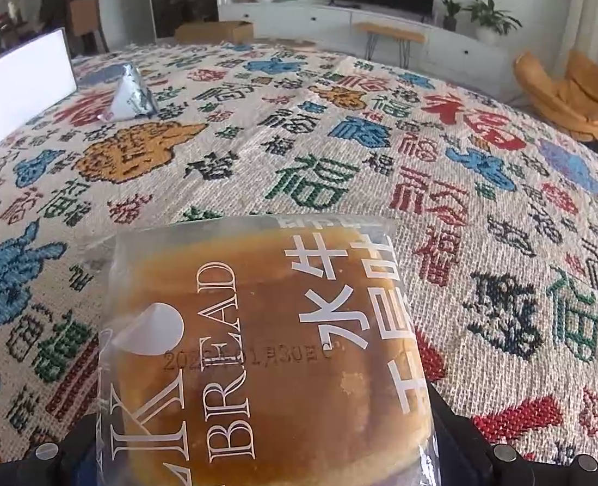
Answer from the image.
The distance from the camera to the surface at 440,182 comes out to 8.1 inches.
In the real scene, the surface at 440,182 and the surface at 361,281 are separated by 5.7 inches, point to point.
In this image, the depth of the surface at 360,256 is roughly 4.0 inches.
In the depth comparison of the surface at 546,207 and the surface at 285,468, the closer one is the surface at 285,468.
